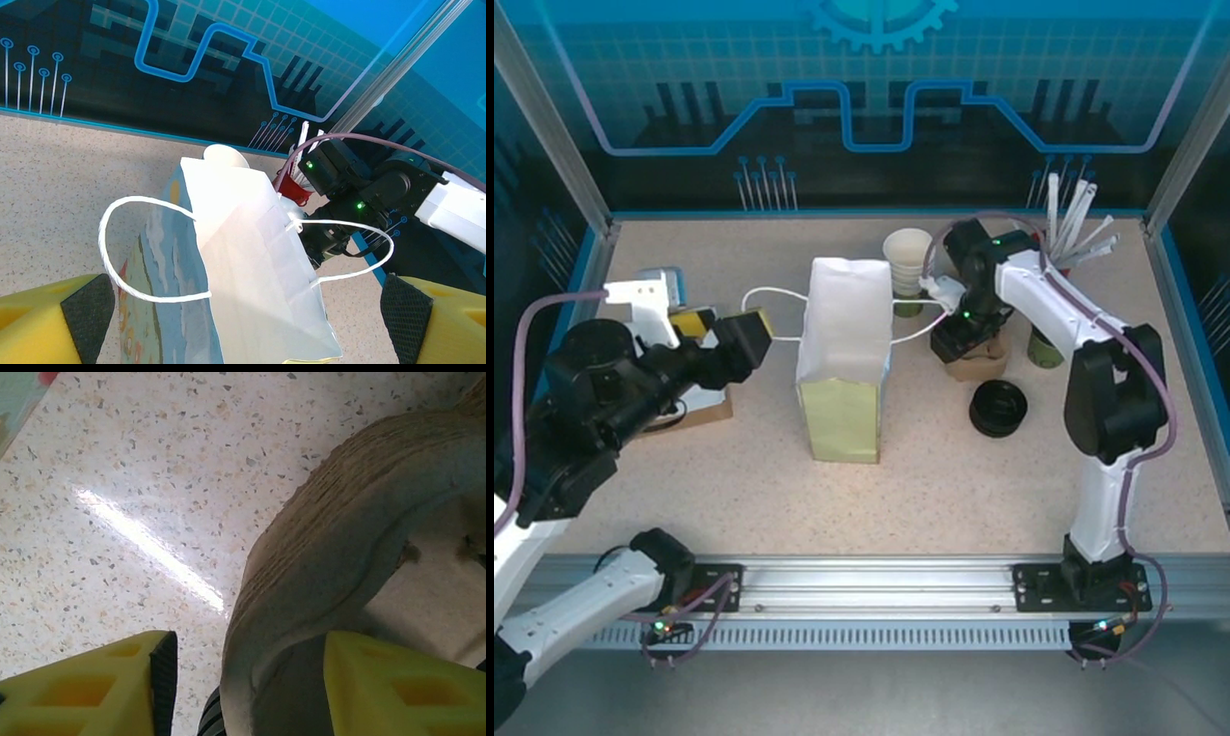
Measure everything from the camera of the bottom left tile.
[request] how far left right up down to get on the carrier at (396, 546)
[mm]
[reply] 28 millimetres right and 29 millimetres up.
